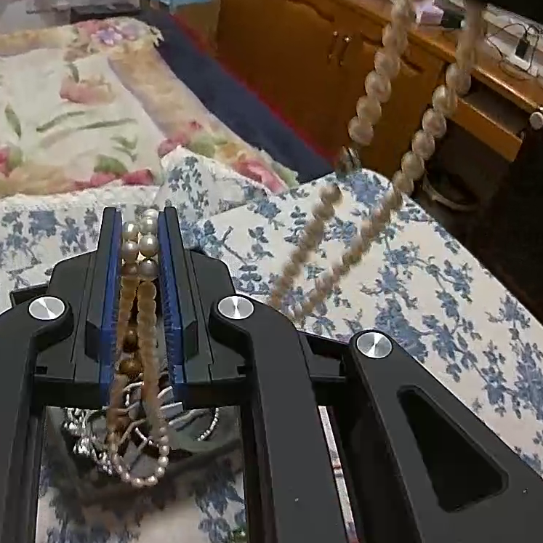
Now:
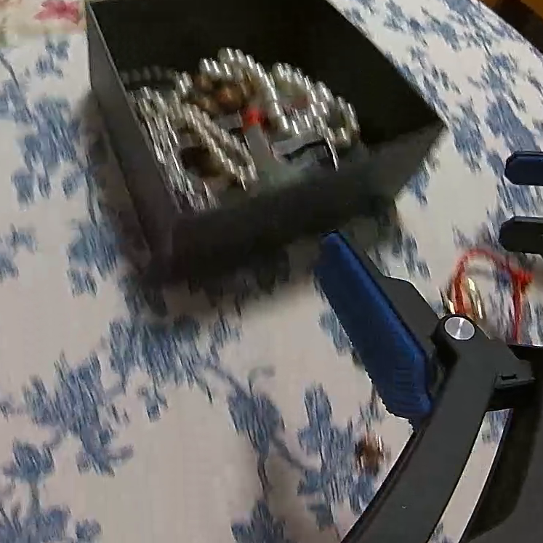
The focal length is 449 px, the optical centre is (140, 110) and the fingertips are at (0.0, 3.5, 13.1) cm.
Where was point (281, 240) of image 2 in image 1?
[171, 475]
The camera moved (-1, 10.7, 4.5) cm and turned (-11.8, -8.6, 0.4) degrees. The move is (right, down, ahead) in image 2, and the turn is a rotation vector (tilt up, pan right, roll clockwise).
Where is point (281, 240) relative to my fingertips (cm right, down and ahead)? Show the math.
In image 1: (171, 475)
Lens distortion: too large to triangulate
Estimated depth ≈ 17.2 cm
Right of the camera ≈ 5.8 cm
Down from the camera ≈ 5.4 cm
From the fingertips = (right, down, depth) - fingertips = (5.8, 5.4, 17.2) - (0.0, 3.5, 13.1) = (5.8, 1.9, 4.1) cm
Between the fingers? no
